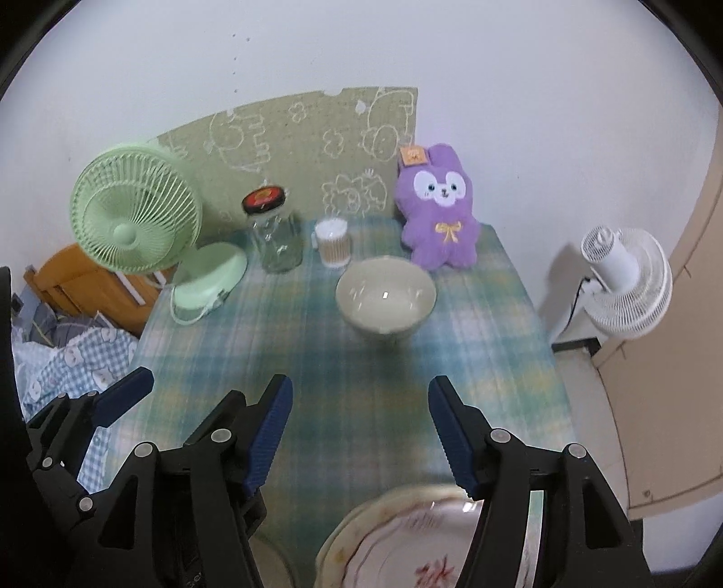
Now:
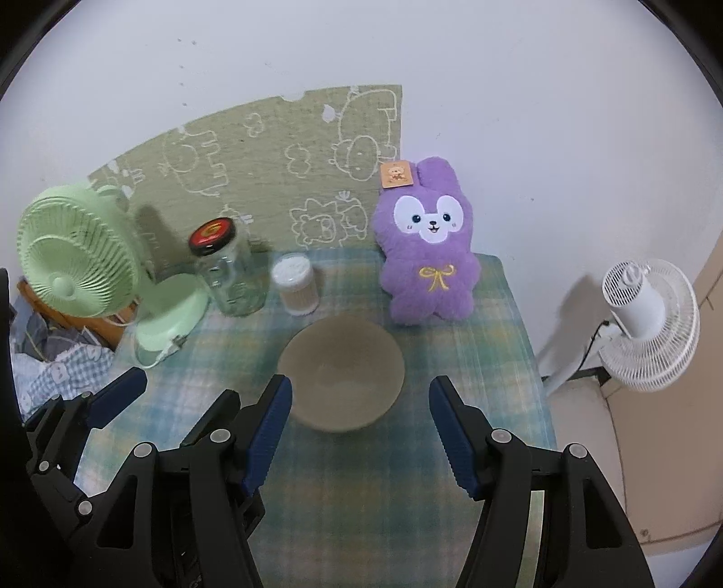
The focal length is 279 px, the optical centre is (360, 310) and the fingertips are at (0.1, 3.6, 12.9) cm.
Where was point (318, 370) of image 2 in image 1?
[361, 297]
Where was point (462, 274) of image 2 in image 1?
[468, 230]
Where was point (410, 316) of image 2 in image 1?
[428, 263]
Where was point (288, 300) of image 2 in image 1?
[326, 254]
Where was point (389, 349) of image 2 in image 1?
[421, 277]
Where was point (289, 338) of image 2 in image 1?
[330, 284]
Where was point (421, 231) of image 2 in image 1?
[435, 197]
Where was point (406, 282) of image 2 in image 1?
[425, 236]
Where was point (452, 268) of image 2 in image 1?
[459, 225]
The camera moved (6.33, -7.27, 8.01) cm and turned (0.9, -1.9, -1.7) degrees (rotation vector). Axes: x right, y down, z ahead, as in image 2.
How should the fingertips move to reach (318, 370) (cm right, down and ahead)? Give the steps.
Match in image 1: (361, 297)
Lens distortion: small
With the camera's turn undone = (361, 297) rotated by (-0.9, 1.9, 1.7) degrees = (371, 302)
Parallax in y = 302 − 370 = -68 px
Pixels from centre = 302 − 310 = -8 px
Depth = (focal length × move down − pixels from centre × move ahead) / parallax = (279 × (-7.27) − (-8) × 8.01) / (-68) = (-2028.33 − (-64.08)) / (-68) = -1964.25 / (-68) = 28.9 cm
Right of the camera ≈ -4.4 cm
Down from the camera ≈ 6.4 cm
Offset = (right, down, depth) − fingertips = (-4.4, 6.4, 28.9) − (0.1, 3.6, 12.9) = (-4.5, 2.8, 16.0) cm
Would closing now pinch that exact spot? no
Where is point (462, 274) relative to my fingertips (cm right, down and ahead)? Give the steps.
Match in image 1: (468, 230)
Lens distortion: too large to triangulate
Depth ≈ 33.3 cm
Right of the camera ≈ 12.9 cm
Down from the camera ≈ -4.5 cm
Offset = (right, down, depth) − fingertips = (12.9, -4.5, 33.3) − (0.1, 3.6, 12.9) = (12.8, -8.1, 20.4) cm
Would closing now pinch that exact spot? no
